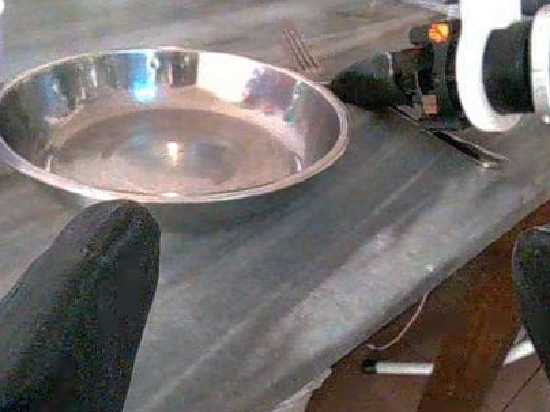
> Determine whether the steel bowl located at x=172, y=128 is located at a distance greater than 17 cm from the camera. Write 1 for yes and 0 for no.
1
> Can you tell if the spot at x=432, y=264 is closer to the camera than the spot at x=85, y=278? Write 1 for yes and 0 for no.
0
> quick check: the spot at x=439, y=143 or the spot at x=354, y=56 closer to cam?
The spot at x=439, y=143
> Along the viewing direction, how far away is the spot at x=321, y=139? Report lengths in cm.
Approximately 27.5 cm
